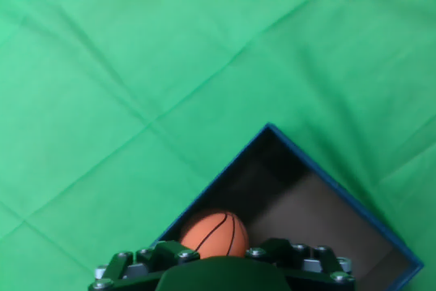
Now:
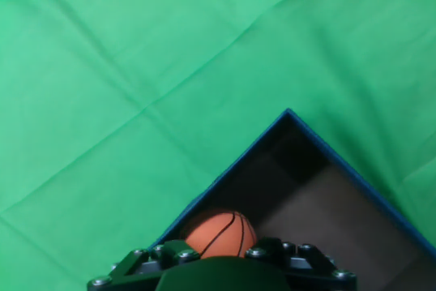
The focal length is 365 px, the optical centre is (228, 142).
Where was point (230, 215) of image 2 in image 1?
[223, 215]
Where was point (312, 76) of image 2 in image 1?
[296, 92]
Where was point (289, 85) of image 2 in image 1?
[276, 100]
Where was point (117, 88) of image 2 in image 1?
[125, 106]
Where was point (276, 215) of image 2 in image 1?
[266, 216]
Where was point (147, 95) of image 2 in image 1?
[152, 111]
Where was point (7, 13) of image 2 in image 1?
[31, 42]
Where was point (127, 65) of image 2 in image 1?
[134, 85]
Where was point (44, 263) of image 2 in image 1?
[63, 261]
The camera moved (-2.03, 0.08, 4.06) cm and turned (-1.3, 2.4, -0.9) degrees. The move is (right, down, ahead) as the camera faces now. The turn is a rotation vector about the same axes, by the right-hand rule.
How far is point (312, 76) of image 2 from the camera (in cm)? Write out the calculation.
Same point in image 1: (296, 92)
Lens distortion: small
Without the rotation = (296, 92) rotated by (1.3, -2.4, 0.9) degrees = (281, 85)
Disparity in x = 281 - 312 = -31 px
Pixels from centre = 281 - 228 = 53 px
Depth = (focal length × move right - pixels from centre × move ahead) / disparity = (365 × (-2.03) - 53 × 4.06) / (-31) = (-740.95 - 215.18) / (-31) = -956.13 / (-31) = 30.8 cm
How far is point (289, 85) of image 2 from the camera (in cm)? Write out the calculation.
Same point in image 1: (276, 100)
Lens distortion: small
Without the rotation = (276, 100) rotated by (1.3, -2.4, 0.9) degrees = (261, 92)
Disparity in x = 261 - 289 = -28 px
Pixels from centre = 261 - 228 = 33 px
Depth = (focal length × move right - pixels from centre × move ahead) / disparity = (365 × (-2.03) - 33 × 4.06) / (-28) = (-740.95 - 133.98) / (-28) = -874.93 / (-28) = 31.2 cm
